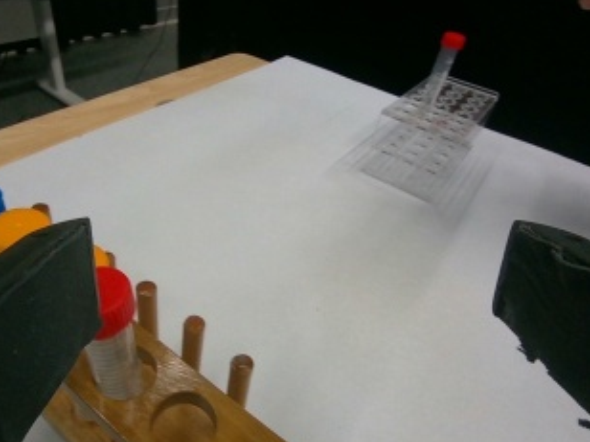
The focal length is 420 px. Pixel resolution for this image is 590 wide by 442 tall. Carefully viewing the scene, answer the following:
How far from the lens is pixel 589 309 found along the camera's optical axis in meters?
0.069

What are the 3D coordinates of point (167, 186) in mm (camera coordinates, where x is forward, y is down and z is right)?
(376, -32, -118)

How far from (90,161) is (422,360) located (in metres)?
0.333

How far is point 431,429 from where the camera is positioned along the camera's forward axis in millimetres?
248

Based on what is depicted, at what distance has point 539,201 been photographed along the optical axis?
18.51 inches

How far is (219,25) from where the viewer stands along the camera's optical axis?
149.7cm

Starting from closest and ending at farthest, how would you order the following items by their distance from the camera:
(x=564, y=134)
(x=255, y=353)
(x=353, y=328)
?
(x=255, y=353) < (x=353, y=328) < (x=564, y=134)

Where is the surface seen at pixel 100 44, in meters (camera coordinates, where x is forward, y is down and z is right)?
(2.246, -0.996, -1.097)

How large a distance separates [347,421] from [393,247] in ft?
0.543

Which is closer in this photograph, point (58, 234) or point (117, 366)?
point (58, 234)

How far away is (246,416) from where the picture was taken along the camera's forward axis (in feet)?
0.483

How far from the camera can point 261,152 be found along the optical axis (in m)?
0.452

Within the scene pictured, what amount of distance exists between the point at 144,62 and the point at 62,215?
6.933 ft

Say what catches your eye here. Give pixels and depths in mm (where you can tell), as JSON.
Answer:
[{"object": "red cap", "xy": [453, 41], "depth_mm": 450}, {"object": "red-capped clear plastic tube", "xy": [112, 335]}]

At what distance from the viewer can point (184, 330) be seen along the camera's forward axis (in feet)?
0.605

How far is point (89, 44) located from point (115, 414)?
2577mm

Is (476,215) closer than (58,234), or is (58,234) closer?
(58,234)

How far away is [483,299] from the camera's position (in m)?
0.339
